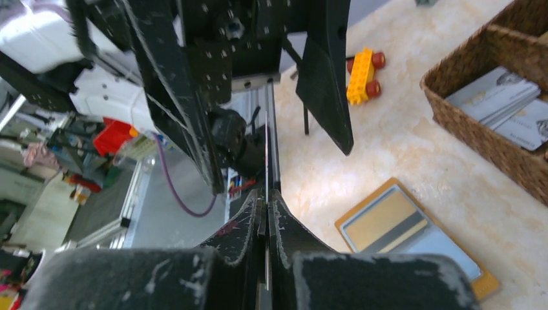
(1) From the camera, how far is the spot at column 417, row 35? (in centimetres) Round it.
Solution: 47 centimetres
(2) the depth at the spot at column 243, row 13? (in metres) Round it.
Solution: 0.19 metres
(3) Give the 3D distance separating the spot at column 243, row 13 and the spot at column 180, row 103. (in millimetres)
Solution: 81 millimetres
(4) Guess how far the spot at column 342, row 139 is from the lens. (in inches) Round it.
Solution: 8 inches
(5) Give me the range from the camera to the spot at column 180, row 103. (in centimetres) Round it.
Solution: 15 centimetres
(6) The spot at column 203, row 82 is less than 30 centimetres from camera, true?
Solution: yep
